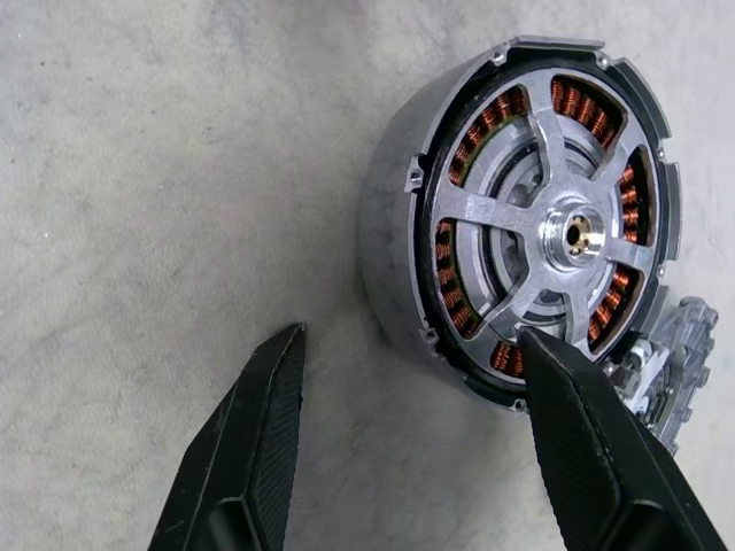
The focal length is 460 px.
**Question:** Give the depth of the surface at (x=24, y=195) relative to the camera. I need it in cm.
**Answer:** 8 cm

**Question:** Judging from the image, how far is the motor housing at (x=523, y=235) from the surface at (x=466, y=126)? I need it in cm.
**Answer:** 3 cm

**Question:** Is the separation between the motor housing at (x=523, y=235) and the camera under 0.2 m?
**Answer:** yes

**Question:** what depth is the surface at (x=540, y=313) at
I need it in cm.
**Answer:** 11 cm

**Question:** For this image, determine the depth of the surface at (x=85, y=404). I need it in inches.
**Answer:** 3 in

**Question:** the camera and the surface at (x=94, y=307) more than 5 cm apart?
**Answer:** yes

